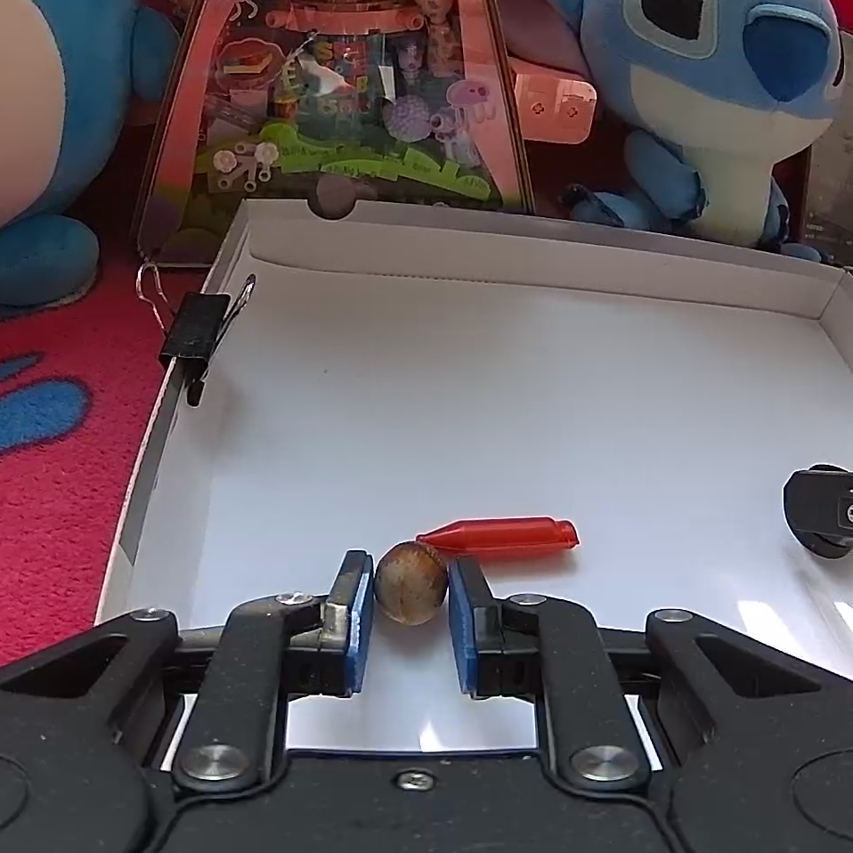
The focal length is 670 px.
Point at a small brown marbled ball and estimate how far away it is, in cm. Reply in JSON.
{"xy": [410, 585], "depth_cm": 15.7}
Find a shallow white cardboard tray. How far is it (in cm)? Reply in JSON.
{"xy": [535, 267], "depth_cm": 28.6}
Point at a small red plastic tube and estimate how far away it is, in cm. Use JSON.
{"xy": [499, 539], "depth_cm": 18.1}
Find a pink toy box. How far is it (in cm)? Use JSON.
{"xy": [348, 27], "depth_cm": 23.6}
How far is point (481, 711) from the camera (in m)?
0.15
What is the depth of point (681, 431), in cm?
23.7
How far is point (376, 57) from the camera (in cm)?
24.4
